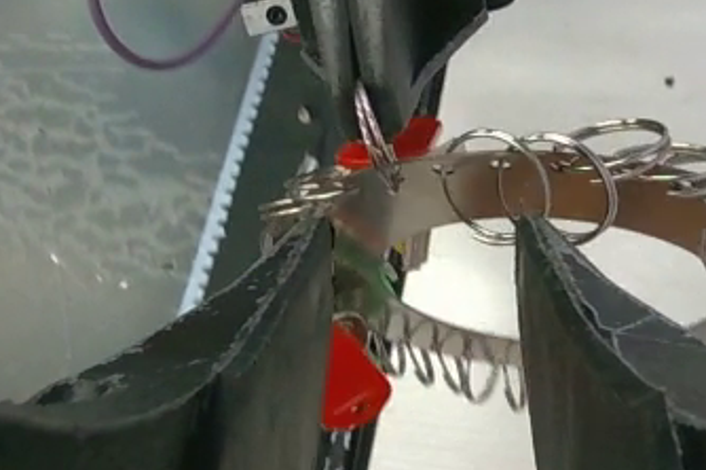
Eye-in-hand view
Along the tool's pointing axis, how far past the tip is the red key tag at <419, 136> (m)?
0.028
